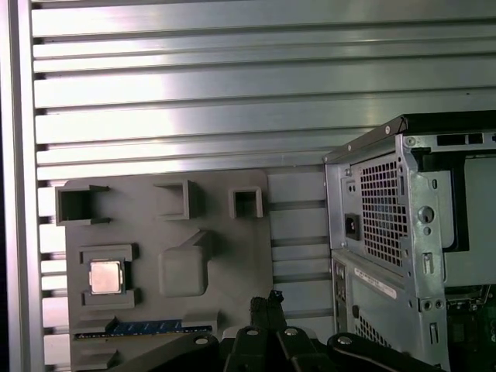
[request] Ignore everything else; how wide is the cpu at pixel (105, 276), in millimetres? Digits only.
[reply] 34
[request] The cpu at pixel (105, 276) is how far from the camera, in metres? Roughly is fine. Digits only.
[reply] 0.31
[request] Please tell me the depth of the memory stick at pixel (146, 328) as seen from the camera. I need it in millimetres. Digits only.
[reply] 311
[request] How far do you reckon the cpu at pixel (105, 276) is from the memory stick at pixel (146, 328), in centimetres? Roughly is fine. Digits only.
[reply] 7
